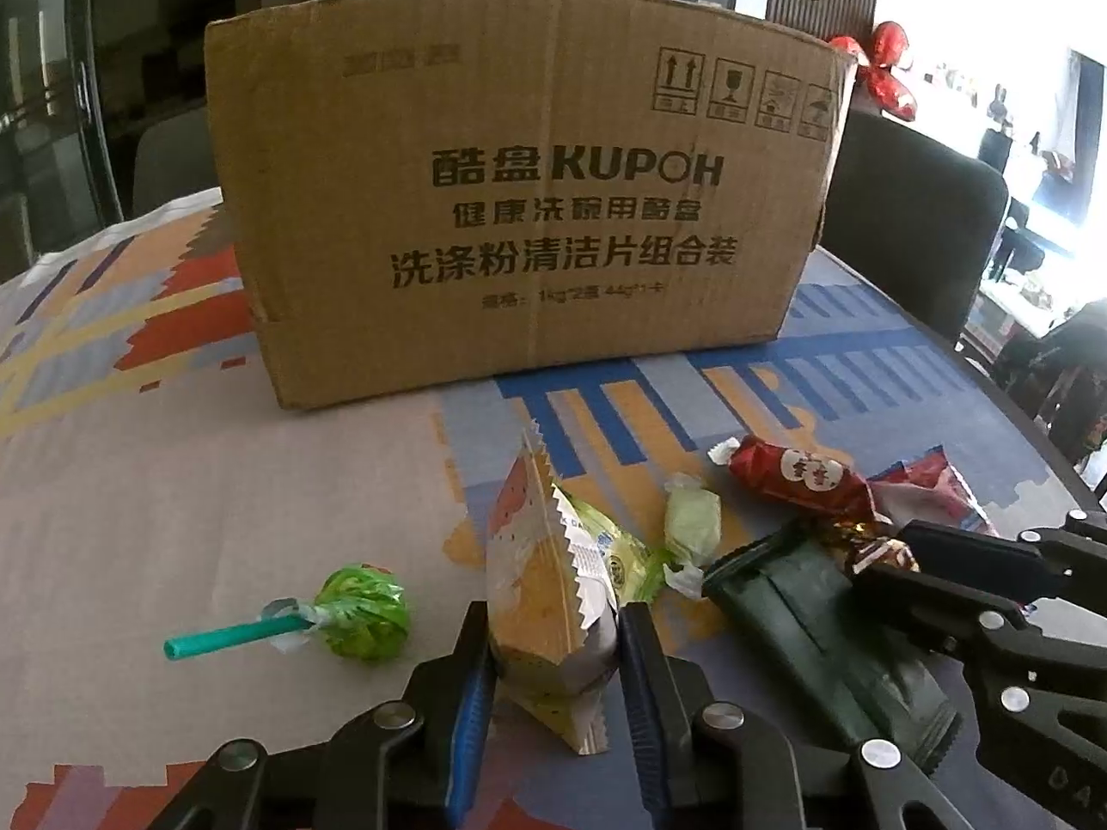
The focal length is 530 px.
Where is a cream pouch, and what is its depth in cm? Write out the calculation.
Position in the image: (543, 588)
Edge pixels: (486, 593), (612, 586)
Size in pixels = sqrt((612 - 486)^2 + (593 - 586)^2) = 126 px
True size: about 2.5 cm
Distance = focal length * true size / size in pixels = 530 * 2.5 / 126 = 10.5 cm
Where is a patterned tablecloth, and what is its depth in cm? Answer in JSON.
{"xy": [135, 502], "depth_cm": 15.8}
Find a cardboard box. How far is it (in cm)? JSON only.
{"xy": [530, 210], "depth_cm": 15.7}
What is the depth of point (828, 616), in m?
0.13
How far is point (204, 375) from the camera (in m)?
0.21
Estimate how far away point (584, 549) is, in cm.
10.3
